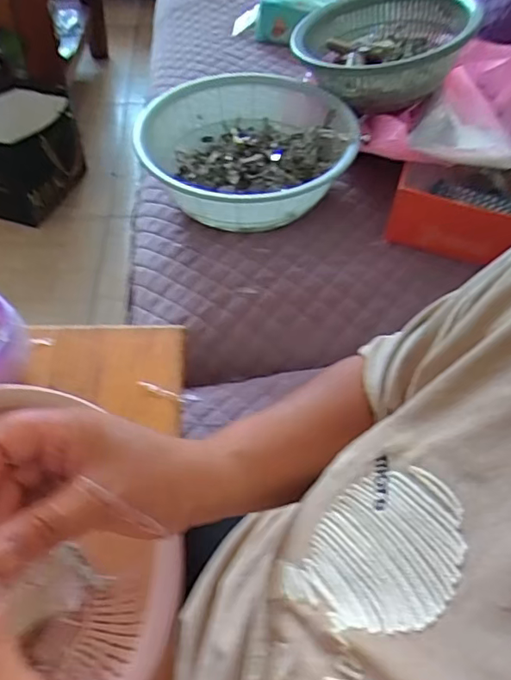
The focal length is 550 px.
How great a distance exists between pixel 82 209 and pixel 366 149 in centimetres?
94.8

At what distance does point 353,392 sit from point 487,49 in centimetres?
68.4

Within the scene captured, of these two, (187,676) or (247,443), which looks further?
(187,676)

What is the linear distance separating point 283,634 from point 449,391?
155 mm

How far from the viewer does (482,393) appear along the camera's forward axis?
26.0cm

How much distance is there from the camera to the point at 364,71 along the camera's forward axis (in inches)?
30.66

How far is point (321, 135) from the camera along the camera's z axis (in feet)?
2.703

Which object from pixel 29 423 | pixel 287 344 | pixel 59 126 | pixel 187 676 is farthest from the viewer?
pixel 59 126

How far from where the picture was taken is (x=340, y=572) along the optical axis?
27.6 cm

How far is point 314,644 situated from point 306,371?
1.605 ft

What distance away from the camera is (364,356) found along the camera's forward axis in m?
0.438

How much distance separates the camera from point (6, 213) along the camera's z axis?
1.476 meters

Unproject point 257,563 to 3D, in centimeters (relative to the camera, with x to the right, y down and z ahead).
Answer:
(0.1, 18.5, 44.4)

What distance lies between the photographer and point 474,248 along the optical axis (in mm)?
782

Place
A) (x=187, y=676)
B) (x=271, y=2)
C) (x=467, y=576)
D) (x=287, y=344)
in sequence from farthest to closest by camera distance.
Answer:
(x=271, y=2) > (x=287, y=344) > (x=187, y=676) > (x=467, y=576)

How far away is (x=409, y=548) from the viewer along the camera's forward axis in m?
0.256

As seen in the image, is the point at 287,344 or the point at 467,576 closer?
the point at 467,576

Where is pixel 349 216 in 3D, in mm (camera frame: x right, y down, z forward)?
(145, -191, 858)

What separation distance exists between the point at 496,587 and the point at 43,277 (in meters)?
1.420

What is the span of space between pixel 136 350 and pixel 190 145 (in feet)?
1.520

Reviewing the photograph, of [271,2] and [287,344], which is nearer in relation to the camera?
[287,344]

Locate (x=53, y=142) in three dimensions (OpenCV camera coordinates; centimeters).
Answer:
(-50.9, -49.8, 137.4)

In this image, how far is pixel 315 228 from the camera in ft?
2.747
